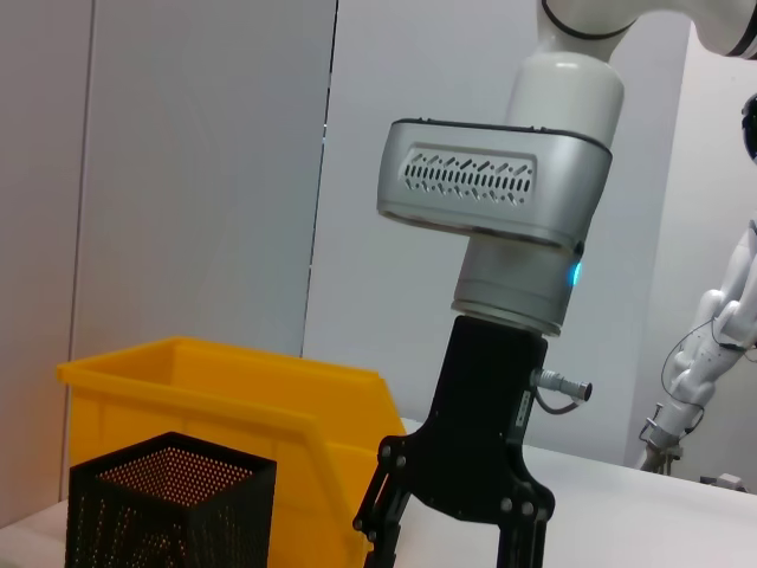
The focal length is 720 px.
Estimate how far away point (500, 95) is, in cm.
82.9
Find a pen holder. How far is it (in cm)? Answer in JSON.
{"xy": [167, 503], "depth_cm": 31.9}
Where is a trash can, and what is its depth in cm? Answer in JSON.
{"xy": [237, 402], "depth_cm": 43.7}
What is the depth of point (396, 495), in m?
0.353
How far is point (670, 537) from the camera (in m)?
0.604
